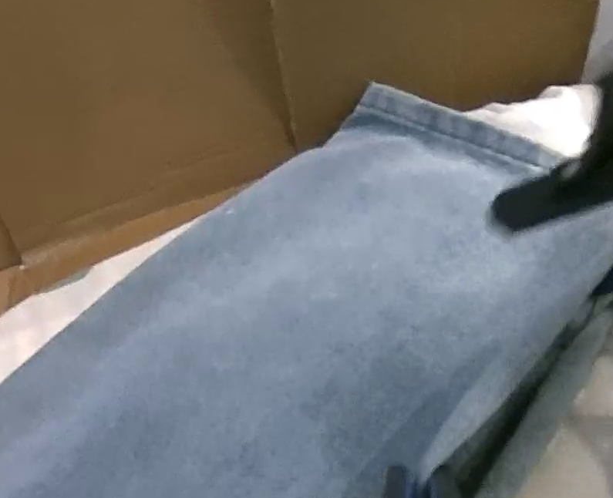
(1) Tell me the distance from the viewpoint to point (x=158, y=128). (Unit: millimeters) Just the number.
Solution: 345
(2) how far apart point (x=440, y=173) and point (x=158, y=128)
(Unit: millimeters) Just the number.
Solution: 176
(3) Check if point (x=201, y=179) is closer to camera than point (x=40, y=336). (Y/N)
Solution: N.
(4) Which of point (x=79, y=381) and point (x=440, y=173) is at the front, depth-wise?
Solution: point (x=79, y=381)
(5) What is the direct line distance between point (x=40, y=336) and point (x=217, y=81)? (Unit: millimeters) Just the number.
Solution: 177
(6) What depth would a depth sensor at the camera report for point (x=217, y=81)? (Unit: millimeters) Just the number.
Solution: 323
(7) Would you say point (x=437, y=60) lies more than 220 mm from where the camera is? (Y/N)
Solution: Y.
